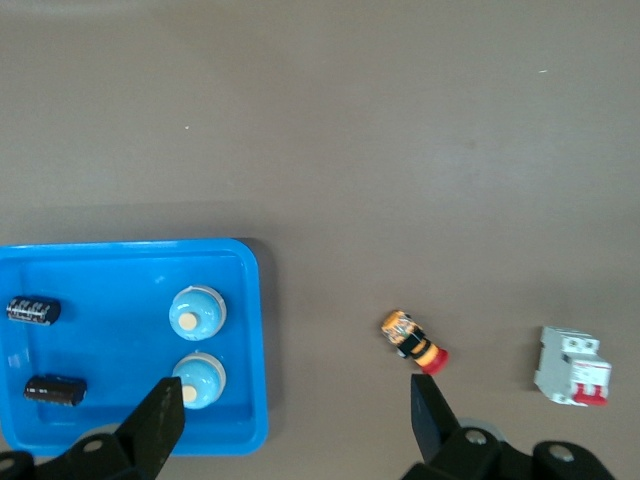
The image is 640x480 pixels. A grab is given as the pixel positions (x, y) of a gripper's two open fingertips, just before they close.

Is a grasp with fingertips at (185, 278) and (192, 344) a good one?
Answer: Yes

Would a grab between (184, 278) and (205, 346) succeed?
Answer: Yes

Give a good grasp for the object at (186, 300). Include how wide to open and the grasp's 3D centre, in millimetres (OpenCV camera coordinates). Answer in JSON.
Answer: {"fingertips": [[176, 283], [223, 337]], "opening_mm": 85, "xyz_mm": [-144, 81, 454]}

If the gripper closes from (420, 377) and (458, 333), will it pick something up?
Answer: Yes

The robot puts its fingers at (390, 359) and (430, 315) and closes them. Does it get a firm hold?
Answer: Yes

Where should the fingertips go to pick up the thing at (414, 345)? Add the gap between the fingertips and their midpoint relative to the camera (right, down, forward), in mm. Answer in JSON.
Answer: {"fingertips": [[394, 356], [428, 321]], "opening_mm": 58, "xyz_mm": [105, 115, 455]}

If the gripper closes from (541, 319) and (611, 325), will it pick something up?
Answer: No

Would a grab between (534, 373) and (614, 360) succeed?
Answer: Yes

